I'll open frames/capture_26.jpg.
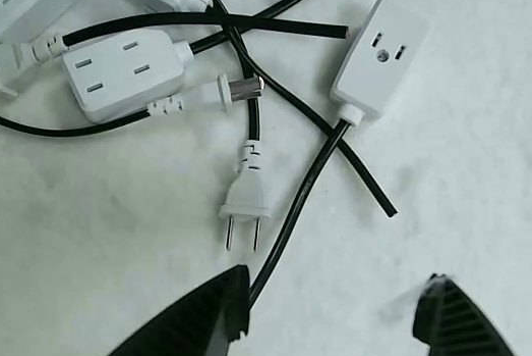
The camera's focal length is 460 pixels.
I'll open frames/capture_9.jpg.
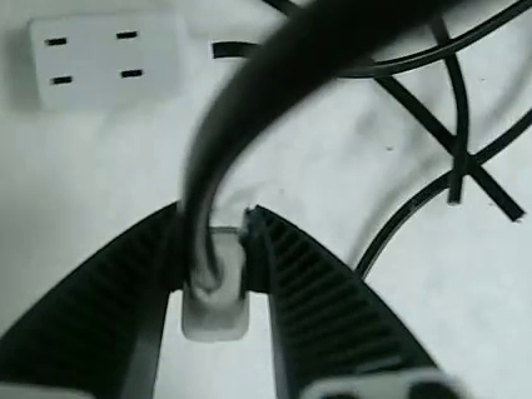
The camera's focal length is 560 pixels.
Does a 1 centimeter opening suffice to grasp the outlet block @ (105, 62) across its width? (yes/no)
No
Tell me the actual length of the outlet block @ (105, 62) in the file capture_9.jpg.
Approx. 4.9 centimeters
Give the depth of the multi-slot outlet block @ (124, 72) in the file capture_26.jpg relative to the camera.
Approx. 20.1 centimeters
